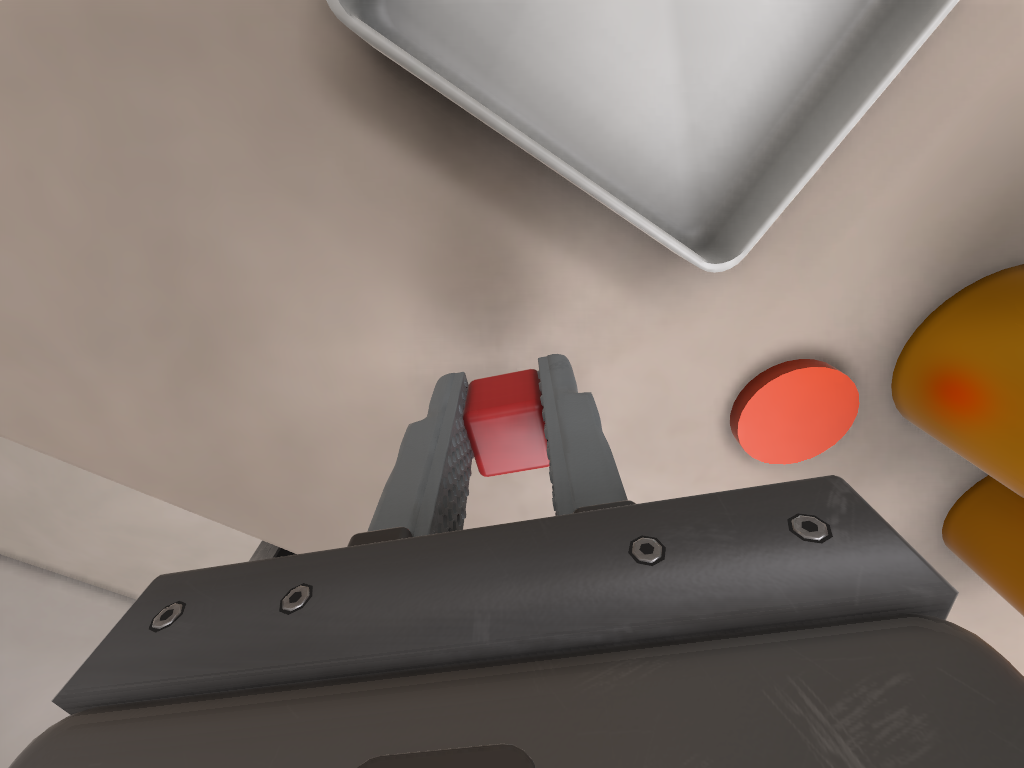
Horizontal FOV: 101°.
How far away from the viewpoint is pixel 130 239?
161mm

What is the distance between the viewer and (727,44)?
0.428 feet

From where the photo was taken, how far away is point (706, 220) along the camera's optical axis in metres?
0.154

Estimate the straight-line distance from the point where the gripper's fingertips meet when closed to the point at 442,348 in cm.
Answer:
4.4

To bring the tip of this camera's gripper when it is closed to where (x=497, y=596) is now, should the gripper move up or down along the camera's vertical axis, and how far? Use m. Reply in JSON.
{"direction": "down", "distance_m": 0.026}

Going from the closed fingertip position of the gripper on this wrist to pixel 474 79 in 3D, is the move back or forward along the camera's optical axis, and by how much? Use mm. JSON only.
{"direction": "back", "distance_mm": 18}

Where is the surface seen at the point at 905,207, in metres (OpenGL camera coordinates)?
(0.145, 0.065, -0.155)

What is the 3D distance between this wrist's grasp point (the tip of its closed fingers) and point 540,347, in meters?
0.037

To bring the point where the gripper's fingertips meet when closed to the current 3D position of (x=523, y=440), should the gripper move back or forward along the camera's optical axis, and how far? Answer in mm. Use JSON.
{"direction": "back", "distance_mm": 21}

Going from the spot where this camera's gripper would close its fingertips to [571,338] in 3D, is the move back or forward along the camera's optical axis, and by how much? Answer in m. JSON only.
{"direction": "forward", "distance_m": 0.027}

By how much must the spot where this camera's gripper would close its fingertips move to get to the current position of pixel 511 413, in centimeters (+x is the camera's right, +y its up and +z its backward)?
(0.2, -0.7, 2.5)

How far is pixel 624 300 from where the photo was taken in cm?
17.2

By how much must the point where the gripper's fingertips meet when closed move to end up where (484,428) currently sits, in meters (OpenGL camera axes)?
(-0.007, -0.012, 0.023)

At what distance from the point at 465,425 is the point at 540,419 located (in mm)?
23

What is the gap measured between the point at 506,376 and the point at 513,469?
0.032 meters

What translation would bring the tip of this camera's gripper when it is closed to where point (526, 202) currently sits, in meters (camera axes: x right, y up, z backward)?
(0.007, 0.068, -0.002)

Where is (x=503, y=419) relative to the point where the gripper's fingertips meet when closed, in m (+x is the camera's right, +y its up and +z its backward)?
(-0.001, -0.009, 0.024)

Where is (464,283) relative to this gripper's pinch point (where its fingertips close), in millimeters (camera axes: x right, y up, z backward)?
(-17, 42, -16)

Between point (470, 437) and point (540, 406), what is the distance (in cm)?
2.4

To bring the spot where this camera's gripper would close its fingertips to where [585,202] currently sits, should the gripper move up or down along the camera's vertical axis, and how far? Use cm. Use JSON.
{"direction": "up", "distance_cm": 6.8}
